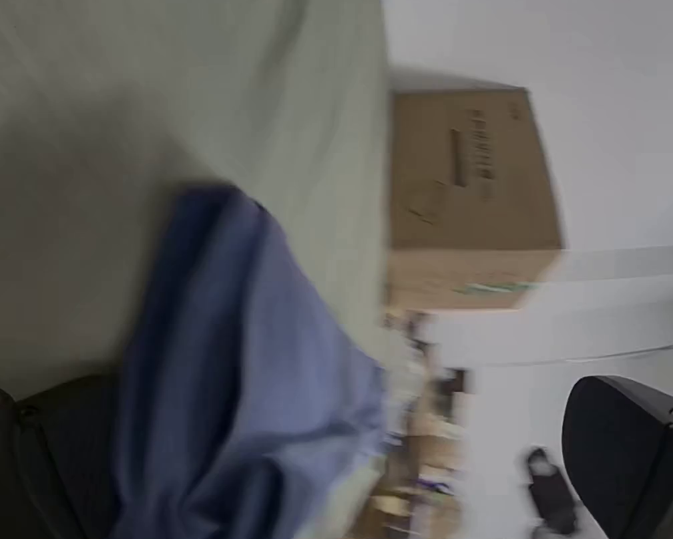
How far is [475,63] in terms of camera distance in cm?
103.0

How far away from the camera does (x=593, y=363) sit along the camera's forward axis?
111.43 inches

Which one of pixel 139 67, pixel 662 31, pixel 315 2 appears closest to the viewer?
pixel 139 67

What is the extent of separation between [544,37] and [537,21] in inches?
2.75

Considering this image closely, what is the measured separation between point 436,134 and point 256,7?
997 millimetres

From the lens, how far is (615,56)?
0.882 meters

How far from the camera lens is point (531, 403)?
9.424 feet

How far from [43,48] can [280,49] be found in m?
0.206

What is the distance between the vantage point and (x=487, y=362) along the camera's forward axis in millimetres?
3069

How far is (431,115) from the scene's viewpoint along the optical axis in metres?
1.130

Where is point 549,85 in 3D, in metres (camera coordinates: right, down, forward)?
(0.739, -0.609, 1.059)

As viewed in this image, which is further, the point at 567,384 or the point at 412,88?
the point at 567,384

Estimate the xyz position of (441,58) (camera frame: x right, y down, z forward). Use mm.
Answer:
(330, -654, 1026)

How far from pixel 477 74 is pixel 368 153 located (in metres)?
0.669

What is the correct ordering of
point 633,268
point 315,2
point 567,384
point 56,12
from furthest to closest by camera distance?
1. point 567,384
2. point 633,268
3. point 315,2
4. point 56,12

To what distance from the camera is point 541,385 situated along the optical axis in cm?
289.5

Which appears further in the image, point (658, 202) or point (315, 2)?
point (658, 202)

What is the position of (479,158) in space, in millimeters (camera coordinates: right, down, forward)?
(421, -315, 1021)

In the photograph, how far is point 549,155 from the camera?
1.396 m

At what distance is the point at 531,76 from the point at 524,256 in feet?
2.091

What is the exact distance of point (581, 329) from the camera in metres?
2.903

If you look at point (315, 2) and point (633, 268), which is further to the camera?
point (633, 268)

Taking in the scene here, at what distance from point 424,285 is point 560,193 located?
1049 mm
